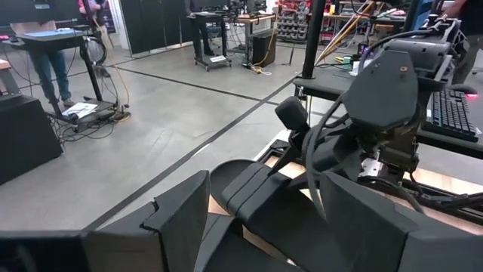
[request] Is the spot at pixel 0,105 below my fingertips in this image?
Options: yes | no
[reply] no
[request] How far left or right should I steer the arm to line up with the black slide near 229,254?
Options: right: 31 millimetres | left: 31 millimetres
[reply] left: 31 millimetres
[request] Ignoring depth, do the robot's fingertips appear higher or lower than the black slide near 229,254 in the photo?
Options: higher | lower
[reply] higher
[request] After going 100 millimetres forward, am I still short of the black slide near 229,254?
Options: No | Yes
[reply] Yes
